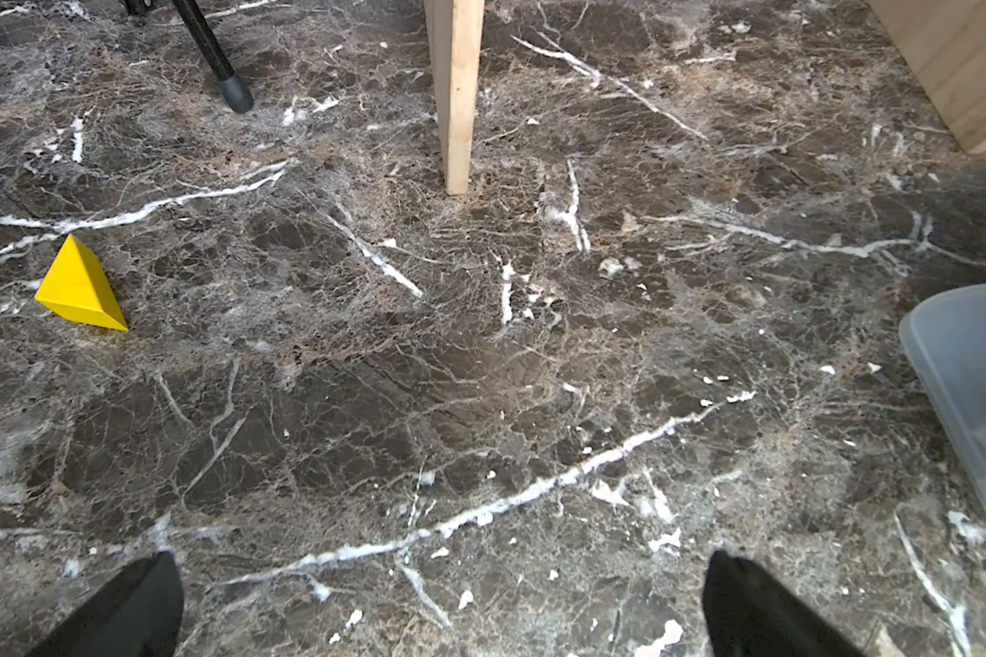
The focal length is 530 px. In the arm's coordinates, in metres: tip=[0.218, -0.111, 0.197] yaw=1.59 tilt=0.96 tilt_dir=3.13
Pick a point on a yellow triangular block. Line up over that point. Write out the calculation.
Yellow triangular block: pixel (75, 292)
Where the gripper would land: (434, 582)
Gap right in the image ≈ -0.201 m
Gap up in the image ≈ 0.134 m
Image right, in the arm's axes = (cos(yaw), sin(yaw)) = (cos(1.59), sin(1.59)) = (-0.019, 1.000)
Image up, in the arm's axes = (-sin(yaw), cos(yaw)) = (-1.000, -0.019)
Move = gap right × image right + gap up × image up = -0.201 × (-0.019, 1.000) + 0.134 × (-1.000, -0.019) = (-0.130, -0.204) m
Target = tip + move = (0.218, -0.111) + (-0.130, -0.204) = (0.088, -0.315) m
Length of the move = √((-0.130)² + (-0.204)²) = 0.242 m
Lined up before moving (within 0.02 m)? 0.242 ≥ 0.02, so no
